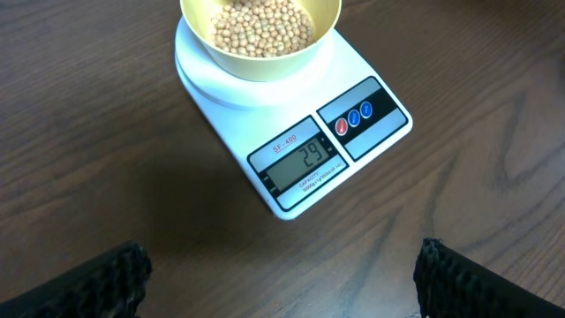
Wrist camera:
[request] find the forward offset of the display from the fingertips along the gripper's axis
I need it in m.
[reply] about 0.145 m
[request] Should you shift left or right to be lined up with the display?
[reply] right
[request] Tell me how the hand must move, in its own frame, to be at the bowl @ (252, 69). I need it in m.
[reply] 0.023 m left, 0.039 m up, 0.146 m forward
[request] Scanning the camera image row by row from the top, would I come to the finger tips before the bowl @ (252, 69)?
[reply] no
